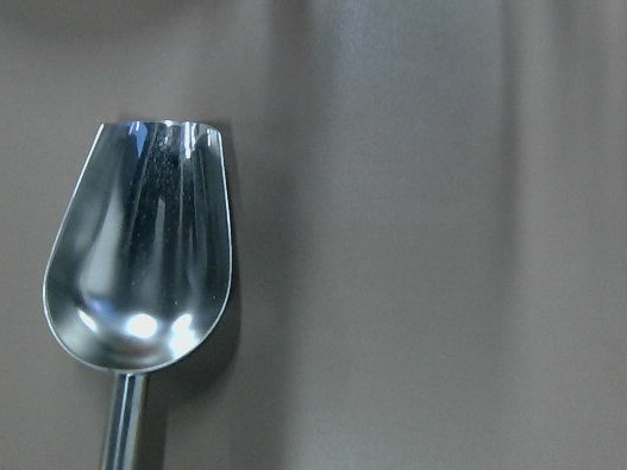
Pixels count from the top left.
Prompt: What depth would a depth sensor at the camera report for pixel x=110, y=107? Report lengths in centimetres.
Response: 33.7 centimeters

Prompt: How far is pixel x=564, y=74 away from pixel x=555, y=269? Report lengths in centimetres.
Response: 11.7 centimeters

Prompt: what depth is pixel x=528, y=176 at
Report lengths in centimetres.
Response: 32.3 centimeters

